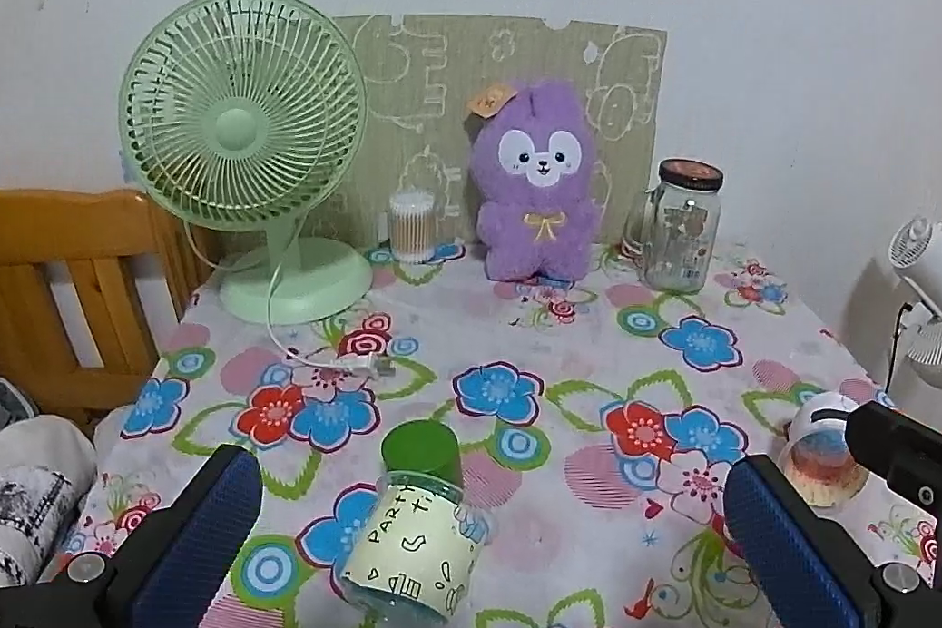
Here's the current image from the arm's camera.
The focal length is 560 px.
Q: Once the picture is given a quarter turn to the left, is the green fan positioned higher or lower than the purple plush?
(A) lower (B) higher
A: A
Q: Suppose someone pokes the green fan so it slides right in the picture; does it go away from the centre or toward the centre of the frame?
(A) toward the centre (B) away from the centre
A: A
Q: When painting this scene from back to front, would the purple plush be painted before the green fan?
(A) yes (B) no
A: A
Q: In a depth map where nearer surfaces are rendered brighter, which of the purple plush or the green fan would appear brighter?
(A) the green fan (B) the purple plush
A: A
